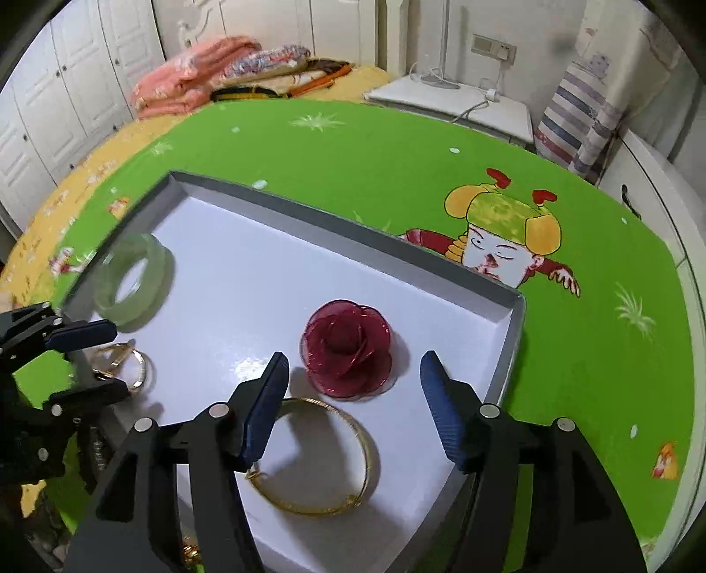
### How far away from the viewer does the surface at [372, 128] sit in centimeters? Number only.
26.2

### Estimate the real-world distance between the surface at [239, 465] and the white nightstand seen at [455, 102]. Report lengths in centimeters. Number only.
96.1

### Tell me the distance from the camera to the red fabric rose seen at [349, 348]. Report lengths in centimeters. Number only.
11.6

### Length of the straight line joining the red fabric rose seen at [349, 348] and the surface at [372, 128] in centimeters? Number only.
25.3

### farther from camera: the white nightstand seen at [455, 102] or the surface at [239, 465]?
white nightstand seen at [455, 102]

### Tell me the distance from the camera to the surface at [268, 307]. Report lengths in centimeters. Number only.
15.0

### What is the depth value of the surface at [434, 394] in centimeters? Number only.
9.5

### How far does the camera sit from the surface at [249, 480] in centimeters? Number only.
9.9

